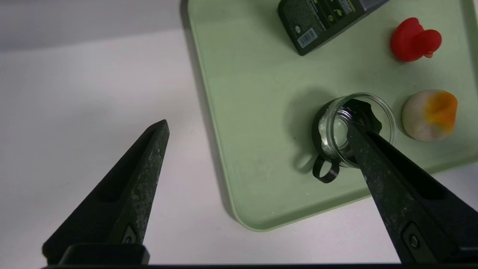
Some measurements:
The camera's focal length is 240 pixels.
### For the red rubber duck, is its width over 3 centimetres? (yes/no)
yes

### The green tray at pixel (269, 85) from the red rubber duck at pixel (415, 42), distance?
18 centimetres

